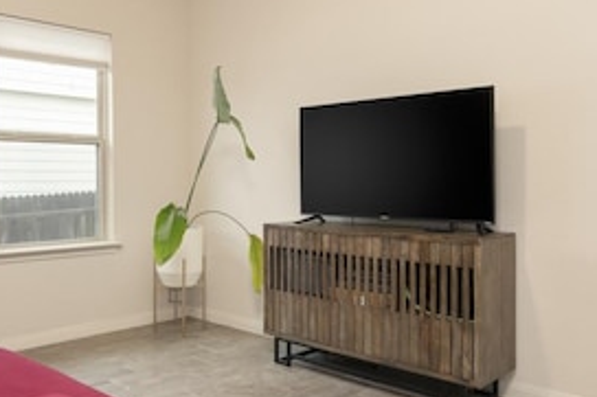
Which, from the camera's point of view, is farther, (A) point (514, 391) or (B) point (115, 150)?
(B) point (115, 150)

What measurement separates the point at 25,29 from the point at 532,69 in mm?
2897

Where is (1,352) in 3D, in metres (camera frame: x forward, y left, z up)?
(1.86, 0.95, -0.49)

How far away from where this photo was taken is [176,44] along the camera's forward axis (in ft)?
14.9

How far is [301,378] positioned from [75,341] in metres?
1.55

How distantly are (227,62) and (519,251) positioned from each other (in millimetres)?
2306

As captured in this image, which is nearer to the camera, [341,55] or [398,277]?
[398,277]

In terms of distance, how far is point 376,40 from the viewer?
11.8 ft

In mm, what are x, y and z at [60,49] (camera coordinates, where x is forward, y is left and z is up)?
(3835, 1580, 988)

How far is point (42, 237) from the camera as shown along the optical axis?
12.6 ft

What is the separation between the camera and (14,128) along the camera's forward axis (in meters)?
3.65

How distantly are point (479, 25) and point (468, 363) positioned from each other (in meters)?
1.63

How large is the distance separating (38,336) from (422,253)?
2.40 m

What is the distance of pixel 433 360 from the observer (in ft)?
9.71

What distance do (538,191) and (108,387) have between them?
2301mm

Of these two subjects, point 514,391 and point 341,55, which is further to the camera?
point 341,55

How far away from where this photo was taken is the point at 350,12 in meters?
3.71

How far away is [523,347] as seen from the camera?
10.4 feet

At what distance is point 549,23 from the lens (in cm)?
303

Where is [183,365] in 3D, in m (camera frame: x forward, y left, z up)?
(3.48, 0.67, -0.94)

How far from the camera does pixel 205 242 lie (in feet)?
14.9
